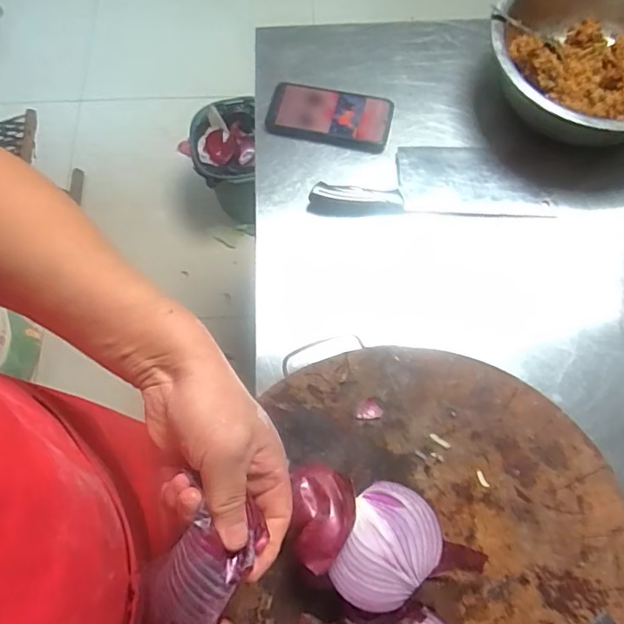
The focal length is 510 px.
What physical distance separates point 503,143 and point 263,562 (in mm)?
645

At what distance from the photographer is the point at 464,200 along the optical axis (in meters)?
0.670

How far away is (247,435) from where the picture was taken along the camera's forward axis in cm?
32.6

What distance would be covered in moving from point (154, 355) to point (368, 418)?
0.791 feet

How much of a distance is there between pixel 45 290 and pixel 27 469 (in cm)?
12.1

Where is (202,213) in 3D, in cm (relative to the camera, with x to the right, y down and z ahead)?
(-34.1, -30.6, 160.0)

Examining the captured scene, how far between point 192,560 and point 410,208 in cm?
50.3

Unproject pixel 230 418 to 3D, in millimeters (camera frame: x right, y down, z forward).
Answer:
(-52, 68, 325)

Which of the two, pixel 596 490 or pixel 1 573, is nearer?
pixel 1 573

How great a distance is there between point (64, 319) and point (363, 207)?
0.428 meters

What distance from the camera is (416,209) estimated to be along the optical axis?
674 mm

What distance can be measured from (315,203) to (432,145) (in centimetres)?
18.8

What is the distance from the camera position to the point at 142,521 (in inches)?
20.10

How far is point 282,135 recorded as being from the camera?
71.7cm

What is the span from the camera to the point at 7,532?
0.796ft

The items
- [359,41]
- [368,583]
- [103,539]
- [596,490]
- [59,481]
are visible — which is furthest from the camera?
[359,41]

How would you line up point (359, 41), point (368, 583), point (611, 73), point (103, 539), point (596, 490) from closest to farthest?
point (103, 539)
point (368, 583)
point (596, 490)
point (611, 73)
point (359, 41)

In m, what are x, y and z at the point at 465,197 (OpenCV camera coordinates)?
(0.201, -0.150, 0.669)

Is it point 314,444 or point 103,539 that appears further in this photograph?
point 314,444

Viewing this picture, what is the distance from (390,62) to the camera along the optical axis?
0.757 metres

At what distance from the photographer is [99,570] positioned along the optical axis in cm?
31.3

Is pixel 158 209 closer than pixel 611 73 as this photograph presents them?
No

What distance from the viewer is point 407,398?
0.514 m
